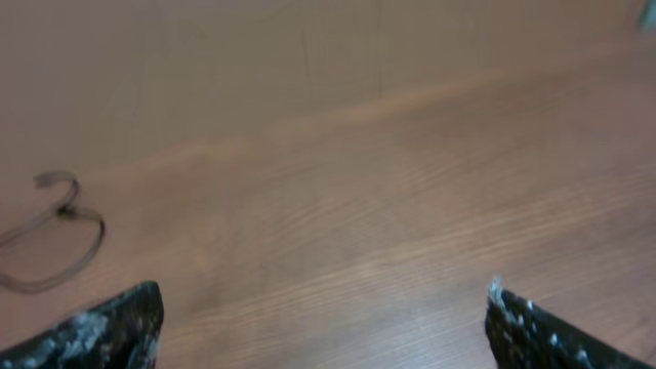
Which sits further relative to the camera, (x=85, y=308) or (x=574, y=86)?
(x=574, y=86)

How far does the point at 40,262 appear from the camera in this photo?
45.1 cm

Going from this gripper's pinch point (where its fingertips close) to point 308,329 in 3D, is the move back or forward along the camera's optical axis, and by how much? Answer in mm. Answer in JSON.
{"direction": "forward", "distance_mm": 244}

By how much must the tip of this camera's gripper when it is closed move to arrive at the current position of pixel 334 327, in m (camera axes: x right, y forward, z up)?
(0.007, 0.242, -0.111)

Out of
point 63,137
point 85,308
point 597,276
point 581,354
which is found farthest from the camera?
point 63,137

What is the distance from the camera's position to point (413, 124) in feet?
1.961

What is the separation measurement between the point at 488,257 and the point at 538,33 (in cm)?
61.8

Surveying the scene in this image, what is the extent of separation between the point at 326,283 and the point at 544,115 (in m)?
0.486

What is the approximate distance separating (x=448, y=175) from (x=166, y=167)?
474mm

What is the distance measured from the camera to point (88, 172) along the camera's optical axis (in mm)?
607

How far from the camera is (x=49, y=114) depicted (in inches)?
21.27

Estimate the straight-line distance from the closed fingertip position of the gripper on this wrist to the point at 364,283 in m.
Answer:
0.289

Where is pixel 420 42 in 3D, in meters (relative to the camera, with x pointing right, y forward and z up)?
(0.183, 0.661, 0.284)

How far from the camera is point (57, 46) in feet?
1.611

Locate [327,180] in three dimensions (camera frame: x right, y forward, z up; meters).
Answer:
(-0.002, 0.510, 0.006)

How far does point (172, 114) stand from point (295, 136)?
0.739 feet

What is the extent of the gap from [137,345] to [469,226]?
1.310 ft

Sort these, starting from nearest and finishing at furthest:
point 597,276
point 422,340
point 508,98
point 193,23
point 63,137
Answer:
point 422,340 → point 597,276 → point 193,23 → point 63,137 → point 508,98

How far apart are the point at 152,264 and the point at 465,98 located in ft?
1.980

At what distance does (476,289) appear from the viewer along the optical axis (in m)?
0.350

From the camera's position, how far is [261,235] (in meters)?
0.442

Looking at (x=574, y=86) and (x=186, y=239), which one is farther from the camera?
(x=574, y=86)

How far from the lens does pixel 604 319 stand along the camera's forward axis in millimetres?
312

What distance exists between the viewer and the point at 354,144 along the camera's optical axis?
0.575 metres

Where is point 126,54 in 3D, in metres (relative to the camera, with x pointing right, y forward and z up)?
(-0.321, 0.523, 0.207)

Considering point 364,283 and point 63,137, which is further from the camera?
point 63,137

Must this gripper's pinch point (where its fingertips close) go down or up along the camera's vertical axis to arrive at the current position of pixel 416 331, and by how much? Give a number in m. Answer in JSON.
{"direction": "down", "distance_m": 0.110}
